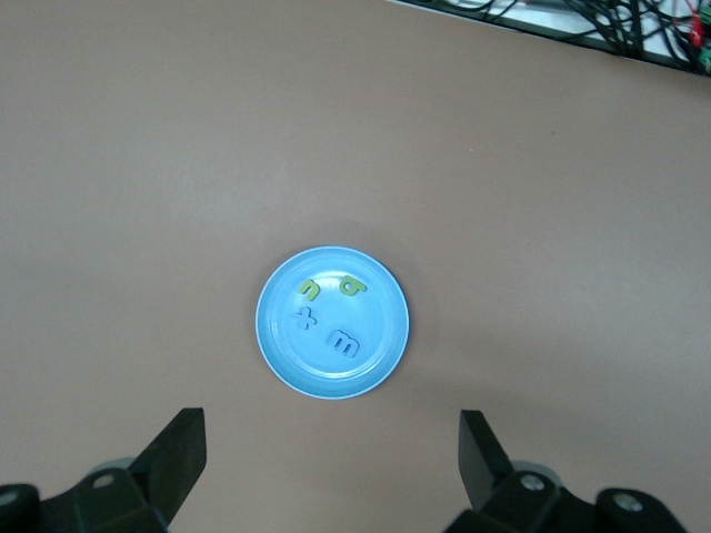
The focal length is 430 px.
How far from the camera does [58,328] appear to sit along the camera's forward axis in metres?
0.604

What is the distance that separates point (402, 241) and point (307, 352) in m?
0.197

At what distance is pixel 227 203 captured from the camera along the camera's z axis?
1.930 ft

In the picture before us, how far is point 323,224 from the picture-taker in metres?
0.583

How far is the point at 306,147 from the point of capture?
58.2 centimetres

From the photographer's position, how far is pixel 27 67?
598 millimetres

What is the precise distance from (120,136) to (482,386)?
0.605 m

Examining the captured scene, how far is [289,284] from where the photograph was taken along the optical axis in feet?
1.894

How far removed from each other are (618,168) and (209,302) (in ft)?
1.890

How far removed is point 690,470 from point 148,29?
942 millimetres

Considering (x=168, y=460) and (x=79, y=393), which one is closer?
(x=168, y=460)

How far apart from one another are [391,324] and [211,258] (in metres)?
0.262

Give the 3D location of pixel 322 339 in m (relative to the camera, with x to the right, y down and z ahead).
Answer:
(-0.049, 0.091, 0.580)

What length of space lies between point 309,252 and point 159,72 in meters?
0.329

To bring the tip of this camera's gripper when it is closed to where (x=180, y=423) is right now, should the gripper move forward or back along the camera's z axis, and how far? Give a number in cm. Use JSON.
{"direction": "back", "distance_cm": 2.9}

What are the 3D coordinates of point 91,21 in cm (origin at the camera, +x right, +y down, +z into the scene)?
(-37.1, -34.7, 59.3)

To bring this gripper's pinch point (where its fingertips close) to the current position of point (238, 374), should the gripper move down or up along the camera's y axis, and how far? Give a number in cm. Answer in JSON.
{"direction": "down", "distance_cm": 8.0}

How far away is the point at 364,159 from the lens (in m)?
0.578

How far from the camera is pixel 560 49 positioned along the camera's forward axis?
56.3 cm

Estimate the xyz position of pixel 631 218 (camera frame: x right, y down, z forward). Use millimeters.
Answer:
(359, -70, 562)

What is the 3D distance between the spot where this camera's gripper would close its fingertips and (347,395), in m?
0.407

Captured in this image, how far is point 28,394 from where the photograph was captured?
609 mm

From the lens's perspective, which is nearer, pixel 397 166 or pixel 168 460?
pixel 168 460

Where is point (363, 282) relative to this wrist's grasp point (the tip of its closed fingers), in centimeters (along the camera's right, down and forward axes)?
(1.7, -4.7, 41.2)
